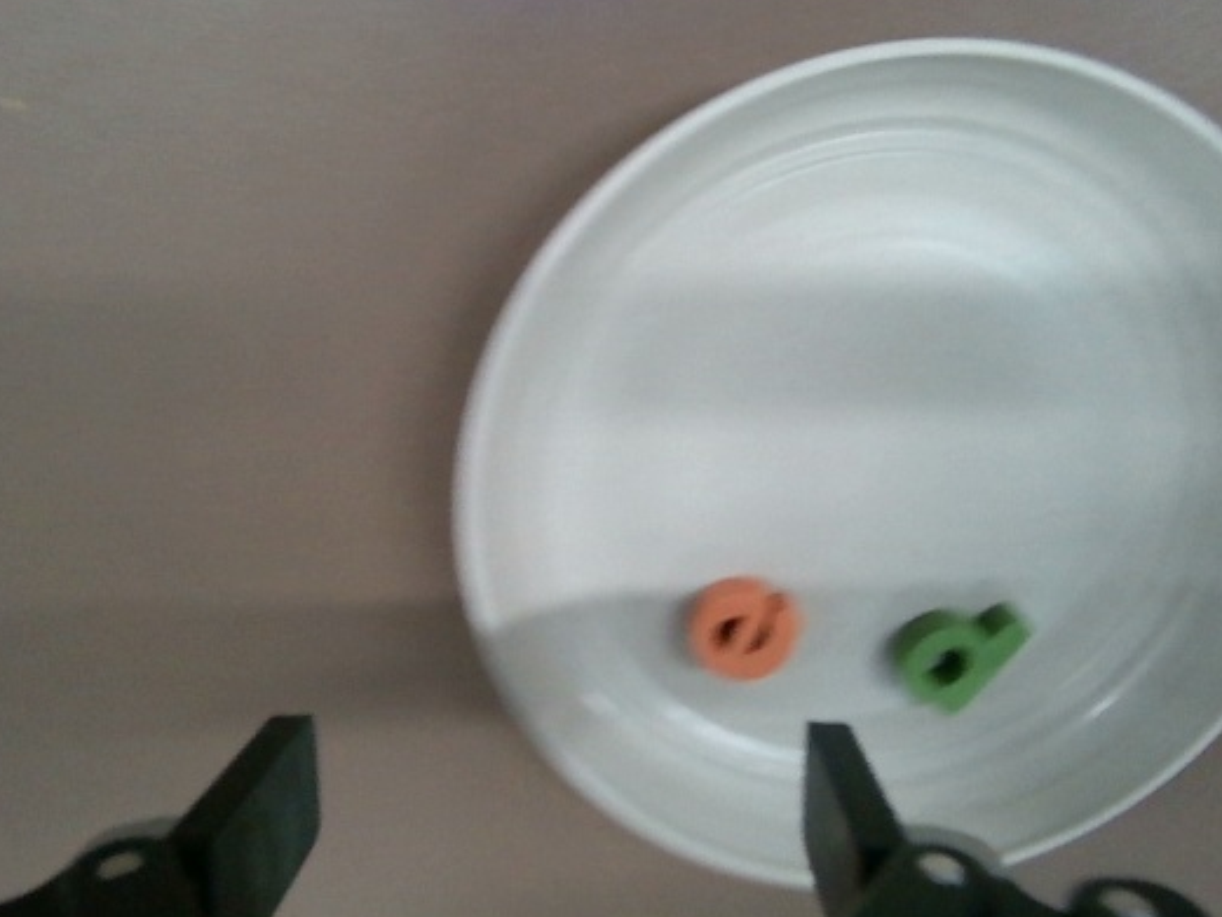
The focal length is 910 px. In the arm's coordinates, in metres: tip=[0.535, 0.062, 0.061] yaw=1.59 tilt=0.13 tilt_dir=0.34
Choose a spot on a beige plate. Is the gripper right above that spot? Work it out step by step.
Beige plate: at (1187, 160)
Where the gripper would land: (569, 616)
Error right in the picture: about 0.130 m
Error up in the picture: about 0.104 m
Picture right, in the arm's axes = (cos(yaw), sin(yaw)) = (cos(1.59), sin(1.59)) = (-0.019, 1.000)
Picture up, in the arm's axes = (-sin(yaw), cos(yaw)) = (-1.000, -0.019)
Move = error right * picture right + error up * picture up = 0.130 * (-0.019, 1.000) + 0.104 * (-1.000, -0.019) = (-0.106, 0.128) m
Goal = tip + move = (0.535, 0.062) + (-0.106, 0.128) = (0.429, 0.190) m
Length of the move = sqrt((-0.106)^2 + 0.128^2) = 0.166 m
Lined up (within 0.02 m)? 0.166 >= 0.02, so no
